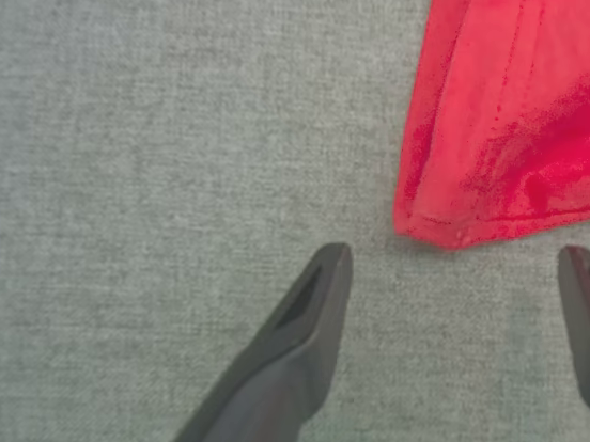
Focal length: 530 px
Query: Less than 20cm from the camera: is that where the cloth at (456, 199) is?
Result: yes
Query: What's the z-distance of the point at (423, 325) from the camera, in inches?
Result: 4.6in
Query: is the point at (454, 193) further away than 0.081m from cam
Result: yes
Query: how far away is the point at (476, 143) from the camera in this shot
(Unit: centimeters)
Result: 11.2cm
